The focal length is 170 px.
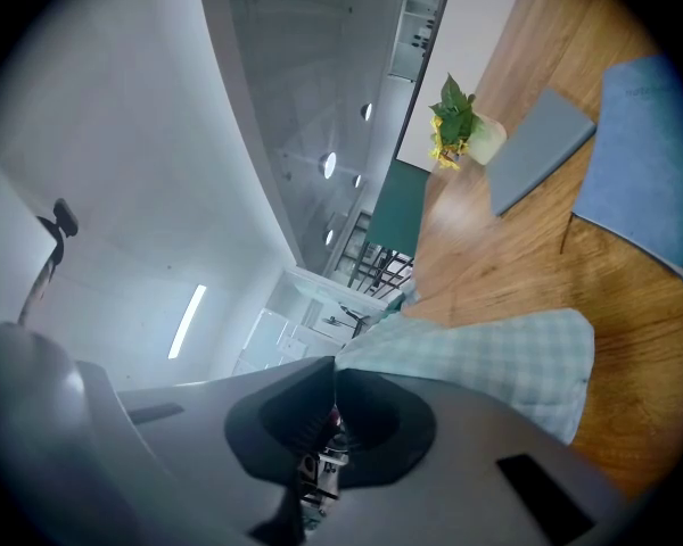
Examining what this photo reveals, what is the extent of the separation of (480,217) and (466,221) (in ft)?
0.196

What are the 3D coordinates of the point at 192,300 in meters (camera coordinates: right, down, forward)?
(-2.020, 0.383, 1.878)

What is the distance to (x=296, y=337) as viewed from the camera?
299.3 centimetres

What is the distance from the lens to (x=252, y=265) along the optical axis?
327.8cm

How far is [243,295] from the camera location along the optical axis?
3118 millimetres

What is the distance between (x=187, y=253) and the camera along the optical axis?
6.918 ft

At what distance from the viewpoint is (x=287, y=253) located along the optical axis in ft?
10.169

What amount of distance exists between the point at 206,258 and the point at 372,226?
110.14 inches

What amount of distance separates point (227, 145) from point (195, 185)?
1.248m

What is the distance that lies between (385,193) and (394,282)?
2.012 meters

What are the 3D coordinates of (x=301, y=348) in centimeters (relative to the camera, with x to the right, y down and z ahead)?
(-72.5, 137.0, 290.4)

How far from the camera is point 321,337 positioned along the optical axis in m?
3.019

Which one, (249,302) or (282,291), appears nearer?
(249,302)

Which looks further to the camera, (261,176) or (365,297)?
(365,297)

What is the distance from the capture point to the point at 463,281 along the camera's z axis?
11.72 inches

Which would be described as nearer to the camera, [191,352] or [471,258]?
[471,258]

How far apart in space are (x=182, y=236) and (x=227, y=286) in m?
1.297

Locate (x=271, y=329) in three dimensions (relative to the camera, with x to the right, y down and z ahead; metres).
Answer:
(-1.315, 1.066, 3.006)

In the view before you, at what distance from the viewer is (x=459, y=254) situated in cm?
34.2

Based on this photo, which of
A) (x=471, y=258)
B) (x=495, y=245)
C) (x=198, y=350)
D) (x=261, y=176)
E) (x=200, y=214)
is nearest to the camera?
(x=495, y=245)

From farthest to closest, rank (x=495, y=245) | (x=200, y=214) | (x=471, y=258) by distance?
(x=200, y=214) → (x=471, y=258) → (x=495, y=245)

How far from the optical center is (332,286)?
336.6 cm

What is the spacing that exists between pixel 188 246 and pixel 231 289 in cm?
124.5
